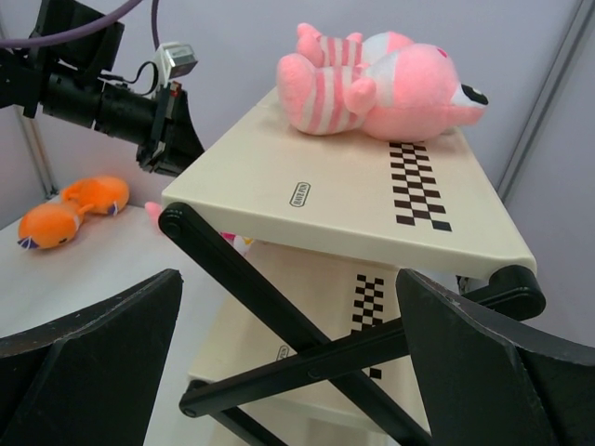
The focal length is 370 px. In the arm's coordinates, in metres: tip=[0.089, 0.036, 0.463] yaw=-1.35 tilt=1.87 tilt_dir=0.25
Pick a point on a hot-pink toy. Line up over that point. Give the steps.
Hot-pink toy: pixel (407, 97)
Where the gripper would land: (283, 325)
Offset right in the picture: about 0.095 m
Offset up in the picture: about 0.203 m
Picture right, in the arm's axes = (cos(yaw), sin(yaw)) = (cos(-1.35), sin(-1.35)) = (0.219, -0.976)
Picture up, in the arm's axes = (-sin(yaw), cos(yaw)) = (0.976, 0.219)
Move = offset right * picture right + offset up * picture up = 0.095 * (0.219, -0.976) + 0.203 * (0.976, 0.219) = (0.219, -0.048) m
New position = tip + move = (0.089, 0.036) + (0.219, -0.048) = (0.308, -0.012) m
Length of the move = sqrt(0.219^2 + (-0.048)^2) = 0.224 m
Lined up already (within 0.02 m)? 0.224 >= 0.02, so no
